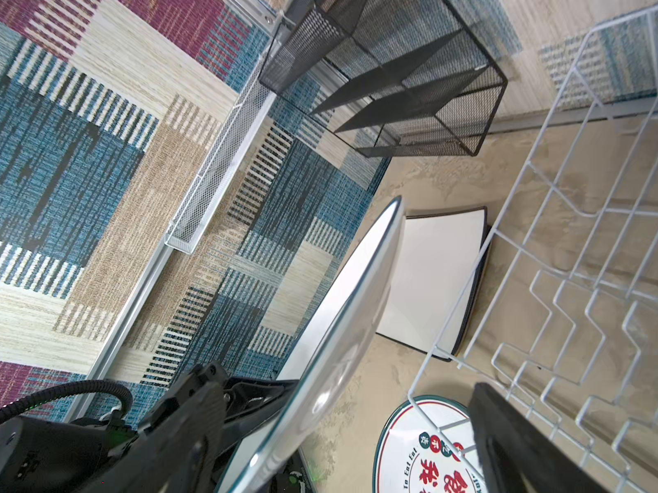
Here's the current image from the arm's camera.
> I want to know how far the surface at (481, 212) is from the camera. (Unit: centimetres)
39.8 centimetres
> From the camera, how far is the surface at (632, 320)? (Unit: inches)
10.3 inches
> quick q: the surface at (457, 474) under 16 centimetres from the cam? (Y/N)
N
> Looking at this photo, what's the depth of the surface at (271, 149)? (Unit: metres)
0.700 metres
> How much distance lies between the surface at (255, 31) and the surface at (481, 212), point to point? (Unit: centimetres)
61.4 centimetres
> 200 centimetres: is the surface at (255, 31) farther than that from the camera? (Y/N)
N
